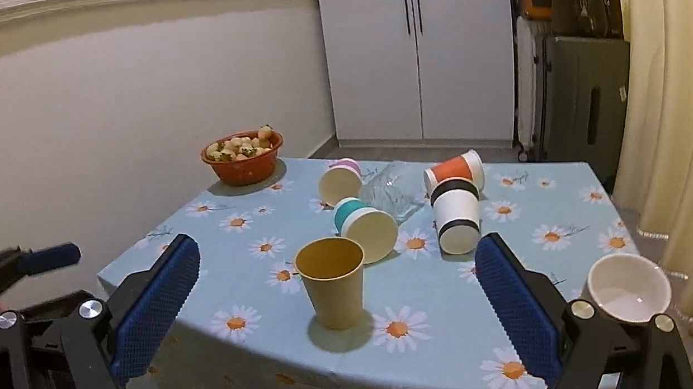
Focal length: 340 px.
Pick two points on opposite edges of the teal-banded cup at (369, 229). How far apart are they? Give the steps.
Real size ≈ 10.0 cm
Edge pixels: (342, 199), (389, 252)
Size in pixels = √((389 − 342)² + (252 − 199)²) = 71 px
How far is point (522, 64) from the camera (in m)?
1.47
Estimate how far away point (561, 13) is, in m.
1.04
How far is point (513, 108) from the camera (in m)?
1.61
